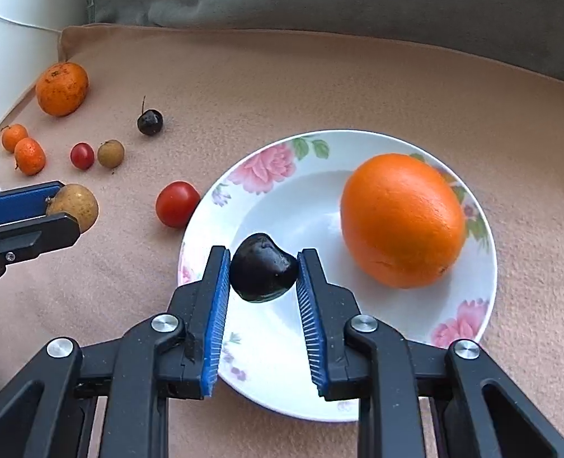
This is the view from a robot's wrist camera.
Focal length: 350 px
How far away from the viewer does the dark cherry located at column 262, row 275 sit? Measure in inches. Roughly 4.5 inches
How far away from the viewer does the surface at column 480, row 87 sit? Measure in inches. Roughly 10.0 inches
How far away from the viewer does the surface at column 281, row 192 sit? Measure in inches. Roughly 9.0 inches
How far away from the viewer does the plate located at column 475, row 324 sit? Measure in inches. Roughly 6.0 inches
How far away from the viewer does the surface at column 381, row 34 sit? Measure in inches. Roughly 11.1 inches
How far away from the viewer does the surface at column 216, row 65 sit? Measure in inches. Roughly 13.0 inches
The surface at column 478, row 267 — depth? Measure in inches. Roughly 6.7 inches
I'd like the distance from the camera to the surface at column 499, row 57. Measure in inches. Roughly 9.9 inches
